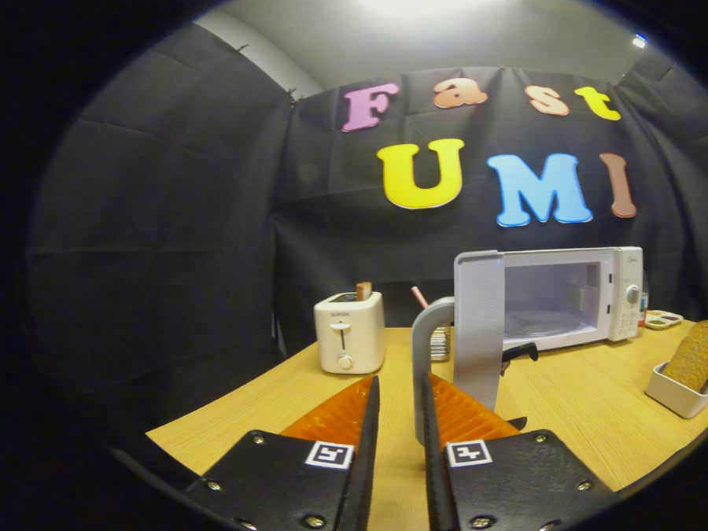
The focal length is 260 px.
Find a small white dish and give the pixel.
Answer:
(680, 393)

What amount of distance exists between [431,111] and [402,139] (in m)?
0.20

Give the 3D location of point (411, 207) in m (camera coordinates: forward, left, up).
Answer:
(0.828, -0.187, 0.225)

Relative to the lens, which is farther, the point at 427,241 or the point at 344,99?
the point at 344,99

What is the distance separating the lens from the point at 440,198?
0.79 m

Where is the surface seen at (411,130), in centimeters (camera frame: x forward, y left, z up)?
(84.8, -19.0, 60.0)

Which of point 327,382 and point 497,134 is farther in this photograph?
point 497,134

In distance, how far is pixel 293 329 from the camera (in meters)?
0.99

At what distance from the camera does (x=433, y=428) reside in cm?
8.0

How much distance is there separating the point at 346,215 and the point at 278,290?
0.43 metres

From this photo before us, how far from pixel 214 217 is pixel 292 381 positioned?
24.62 inches

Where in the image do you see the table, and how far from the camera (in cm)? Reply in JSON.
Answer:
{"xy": [585, 407], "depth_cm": 18.9}

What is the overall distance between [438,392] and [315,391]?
1.262 ft

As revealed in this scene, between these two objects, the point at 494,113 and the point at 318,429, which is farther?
the point at 494,113

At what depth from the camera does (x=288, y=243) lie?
993mm

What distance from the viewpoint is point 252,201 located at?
0.90 metres

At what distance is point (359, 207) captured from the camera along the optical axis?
89.6cm

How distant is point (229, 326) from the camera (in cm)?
77.3

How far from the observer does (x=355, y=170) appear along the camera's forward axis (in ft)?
2.99
